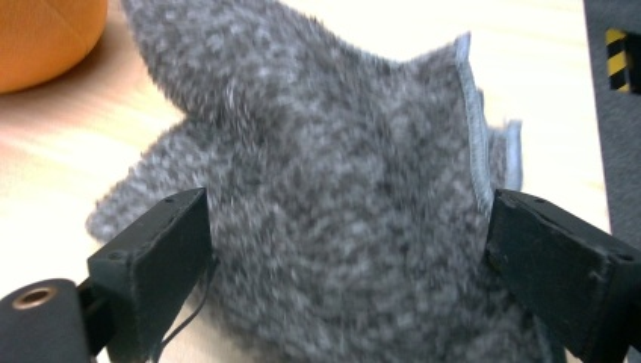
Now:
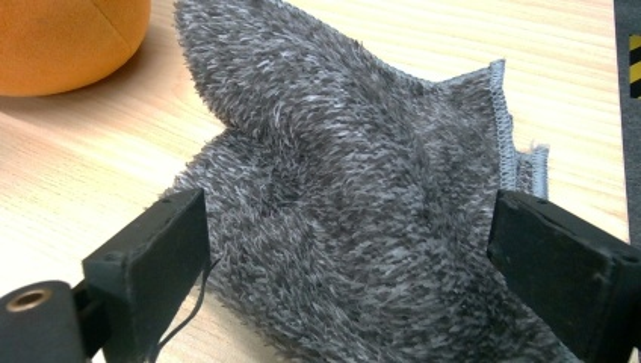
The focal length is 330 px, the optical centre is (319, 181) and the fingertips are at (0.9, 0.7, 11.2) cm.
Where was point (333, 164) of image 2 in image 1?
[290, 143]
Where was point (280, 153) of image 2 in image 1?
[240, 138]
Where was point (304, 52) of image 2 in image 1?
[255, 27]
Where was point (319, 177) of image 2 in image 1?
[279, 158]
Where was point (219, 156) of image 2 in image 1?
[176, 145]
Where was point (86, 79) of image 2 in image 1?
[39, 75]
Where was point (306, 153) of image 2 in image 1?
[264, 135]
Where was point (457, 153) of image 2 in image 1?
[425, 129]
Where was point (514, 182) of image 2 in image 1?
[485, 157]
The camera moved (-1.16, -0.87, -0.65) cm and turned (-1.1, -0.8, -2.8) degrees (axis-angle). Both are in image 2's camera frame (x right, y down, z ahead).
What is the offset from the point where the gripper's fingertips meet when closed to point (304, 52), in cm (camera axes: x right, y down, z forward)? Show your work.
Same point in image 1: (255, 27)
Lens distortion: small
With the camera's turn undone = (255, 27) rotated by (1.1, 0.8, 2.8) degrees = (267, 17)
Disparity in x = 267 - 304 = -37 px
Pixels from centre = 267 - 319 = -52 px
Depth = (focal length × move right - pixels from centre × move ahead) / disparity = (330 × (-1.16) - (-52) × (-0.65)) / (-37) = (-382.8 - 33.8) / (-37) = -416.6 / (-37) = 11.3 cm
Right of the camera = (x - centre x) × depth / focal length = (304 - 319) × 11.3 / 330 = -0.5 cm
Down from the camera = (y - centre y) × depth / focal length = (52 - 181) × 11.3 / 330 = -4.4 cm
From the fingertips = (right, down, depth) - fingertips = (-0.5, -4.4, 11.3) - (0.9, 0.7, 11.2) = (-1.4, -5.1, 0.1) cm
Between the fingers? no
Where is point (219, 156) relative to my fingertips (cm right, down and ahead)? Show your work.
Same point in image 1: (176, 145)
Lens distortion: small
With the camera's turn undone = (176, 145) rotated by (1.1, 0.8, 2.8) degrees = (183, 132)
Disparity in x = 183 - 219 = -36 px
Pixels from centre = 183 - 319 = -136 px
Depth = (focal length × move right - pixels from centre × move ahead) / disparity = (330 × (-1.16) - (-136) × (-0.65)) / (-36) = (-382.8 - 88.4) / (-36) = -471.2 / (-36) = 13.1 cm
Right of the camera = (x - centre x) × depth / focal length = (219 - 319) × 13.1 / 330 = -4.0 cm
Down from the camera = (y - centre y) × depth / focal length = (156 - 181) × 13.1 / 330 = -1.0 cm
From the fingertips = (right, down, depth) - fingertips = (-4.0, -1.0, 13.1) - (0.9, 0.7, 11.2) = (-4.9, -1.7, 1.9) cm
Between the fingers? no
